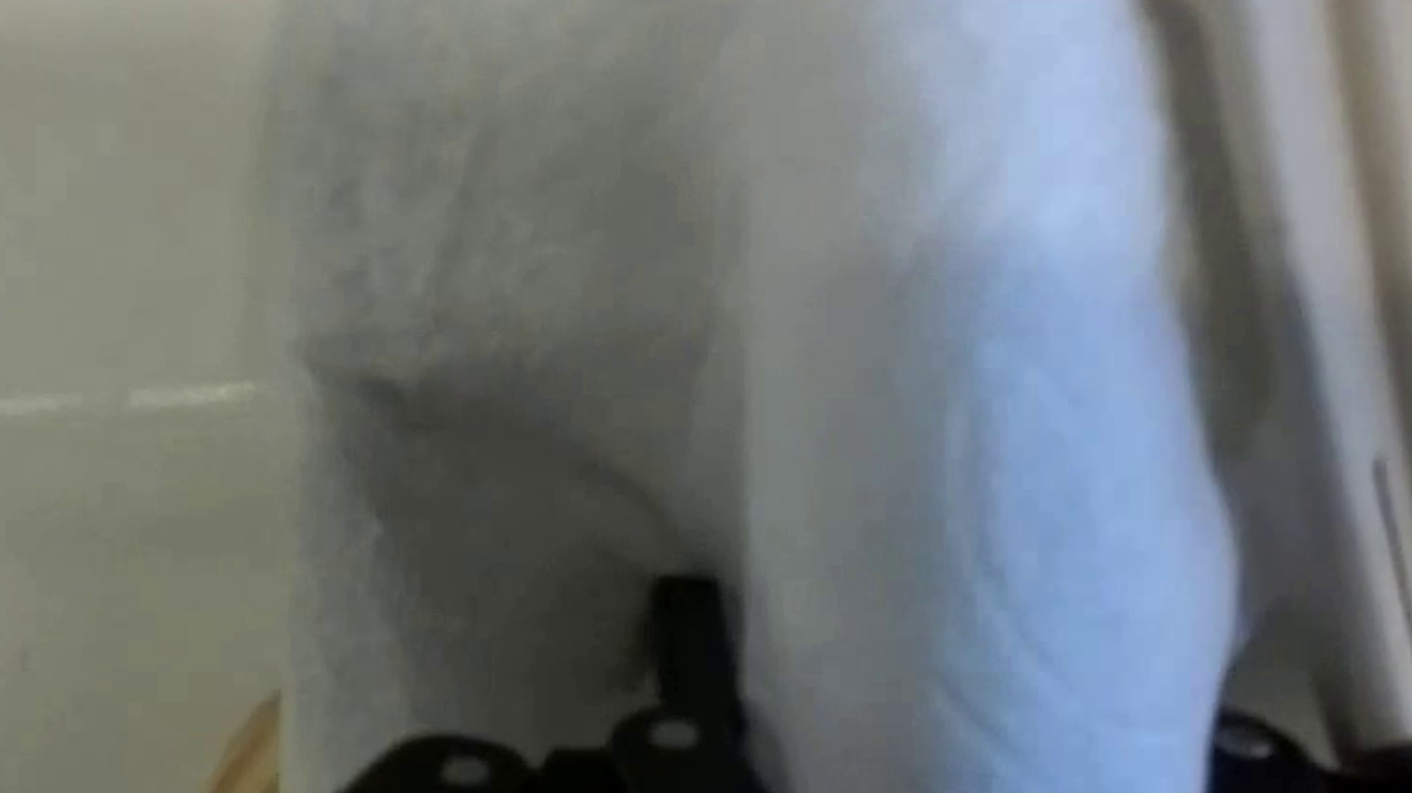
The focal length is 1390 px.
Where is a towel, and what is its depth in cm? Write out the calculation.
Pixel: (722, 181)
Edge pixels: (304, 420), (1200, 420)
Apparent size = 1200 - 304 = 896 px
Actual size ≈ 9.2 cm
Distance = focal length * actual size / apparent size = 1390 * 9.2 / 896 = 14.3 cm
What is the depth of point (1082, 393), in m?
0.12
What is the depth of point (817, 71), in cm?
12.4
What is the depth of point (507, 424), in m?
0.15
